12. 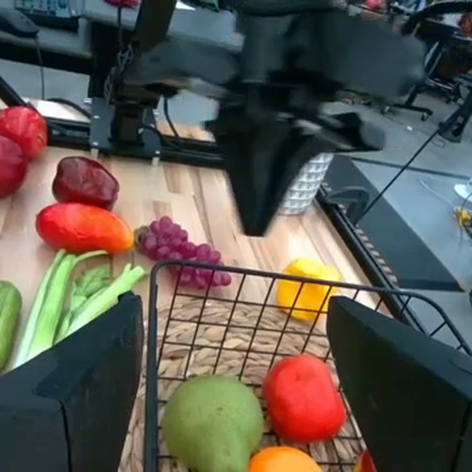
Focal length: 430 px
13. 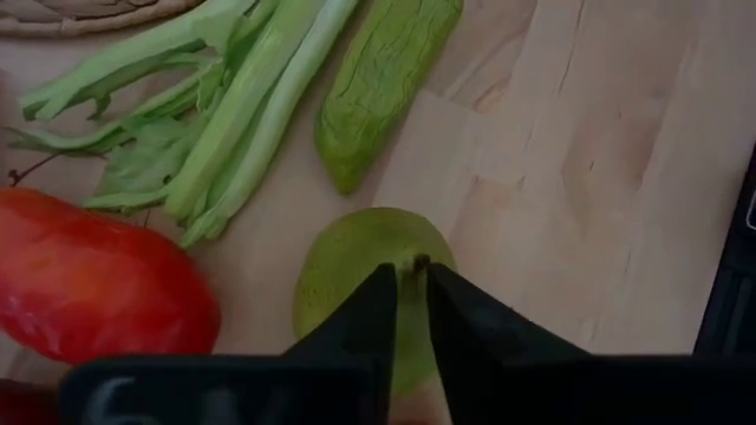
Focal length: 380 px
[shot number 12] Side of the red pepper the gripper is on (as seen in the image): left
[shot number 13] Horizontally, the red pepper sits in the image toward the left.
